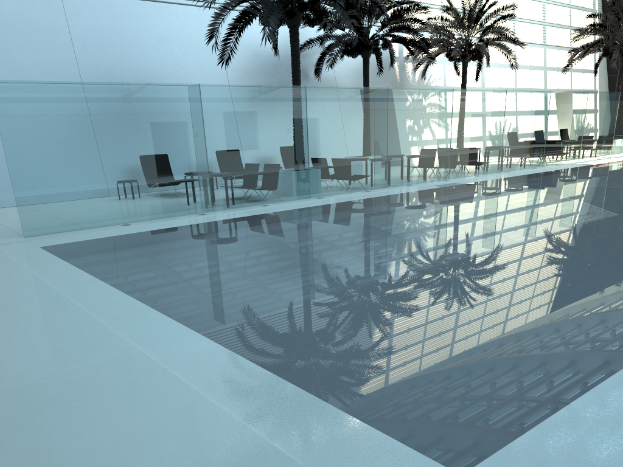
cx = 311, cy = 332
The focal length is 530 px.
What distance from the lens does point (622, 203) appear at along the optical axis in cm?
1097

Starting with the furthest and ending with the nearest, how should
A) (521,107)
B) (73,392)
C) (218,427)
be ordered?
(521,107) > (73,392) > (218,427)

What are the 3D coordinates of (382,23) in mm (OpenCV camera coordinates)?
(2552, -11124, 19100)

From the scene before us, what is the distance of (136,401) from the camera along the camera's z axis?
3.50m

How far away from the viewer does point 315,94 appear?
13.0m

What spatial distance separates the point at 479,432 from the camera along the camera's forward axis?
10.0 feet

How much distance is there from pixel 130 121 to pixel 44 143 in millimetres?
1685

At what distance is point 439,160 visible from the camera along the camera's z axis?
16432mm

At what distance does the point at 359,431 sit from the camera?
3107mm

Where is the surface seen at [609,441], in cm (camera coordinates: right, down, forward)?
(162, 59, 288)

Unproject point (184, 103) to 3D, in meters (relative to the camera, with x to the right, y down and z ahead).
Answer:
(-2.65, -4.76, 11.02)

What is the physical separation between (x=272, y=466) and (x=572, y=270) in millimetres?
5016

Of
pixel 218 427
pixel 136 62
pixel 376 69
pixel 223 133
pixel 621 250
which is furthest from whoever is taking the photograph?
pixel 376 69

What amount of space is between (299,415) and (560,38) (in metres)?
36.5

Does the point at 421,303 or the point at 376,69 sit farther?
the point at 376,69

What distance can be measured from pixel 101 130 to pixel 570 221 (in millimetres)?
8814

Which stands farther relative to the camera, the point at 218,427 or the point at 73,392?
the point at 73,392

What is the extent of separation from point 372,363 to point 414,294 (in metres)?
1.83

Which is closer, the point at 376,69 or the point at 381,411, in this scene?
the point at 381,411

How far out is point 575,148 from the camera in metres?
21.4

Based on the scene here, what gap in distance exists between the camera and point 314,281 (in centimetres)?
628

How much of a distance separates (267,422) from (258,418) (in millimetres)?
80

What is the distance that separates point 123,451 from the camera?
294cm
